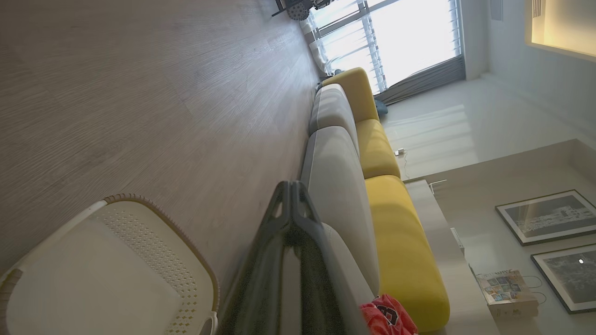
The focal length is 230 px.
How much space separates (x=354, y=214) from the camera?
1089 millimetres

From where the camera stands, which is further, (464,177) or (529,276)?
(464,177)

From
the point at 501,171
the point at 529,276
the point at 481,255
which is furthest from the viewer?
the point at 501,171

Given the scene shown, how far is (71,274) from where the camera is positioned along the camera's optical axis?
326mm

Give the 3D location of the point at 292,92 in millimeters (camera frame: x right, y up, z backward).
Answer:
(-50, 631, -1922)

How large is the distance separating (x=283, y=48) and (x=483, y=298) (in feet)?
7.714

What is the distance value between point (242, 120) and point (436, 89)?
3.942m

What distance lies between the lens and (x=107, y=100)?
1.634 ft

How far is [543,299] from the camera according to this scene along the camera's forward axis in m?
1.420

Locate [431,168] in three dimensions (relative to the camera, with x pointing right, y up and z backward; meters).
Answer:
(1.361, -0.009, -2.339)

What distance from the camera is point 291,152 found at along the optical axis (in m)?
1.510

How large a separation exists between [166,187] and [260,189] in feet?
1.531

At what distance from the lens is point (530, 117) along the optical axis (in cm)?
247.5

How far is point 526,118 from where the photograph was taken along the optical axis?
2.471m

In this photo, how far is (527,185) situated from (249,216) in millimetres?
2698

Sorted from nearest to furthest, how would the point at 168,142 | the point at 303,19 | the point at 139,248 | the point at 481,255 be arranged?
the point at 139,248 → the point at 168,142 → the point at 481,255 → the point at 303,19

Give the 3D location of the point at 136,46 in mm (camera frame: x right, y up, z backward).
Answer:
(-445, 335, -605)

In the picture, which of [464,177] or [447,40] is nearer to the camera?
[464,177]

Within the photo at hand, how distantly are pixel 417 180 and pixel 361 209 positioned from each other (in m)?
1.375

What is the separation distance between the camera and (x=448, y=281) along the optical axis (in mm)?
1460

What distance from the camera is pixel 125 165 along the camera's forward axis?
49.9 centimetres

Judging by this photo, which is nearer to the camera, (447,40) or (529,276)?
(529,276)

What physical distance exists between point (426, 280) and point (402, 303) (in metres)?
0.192
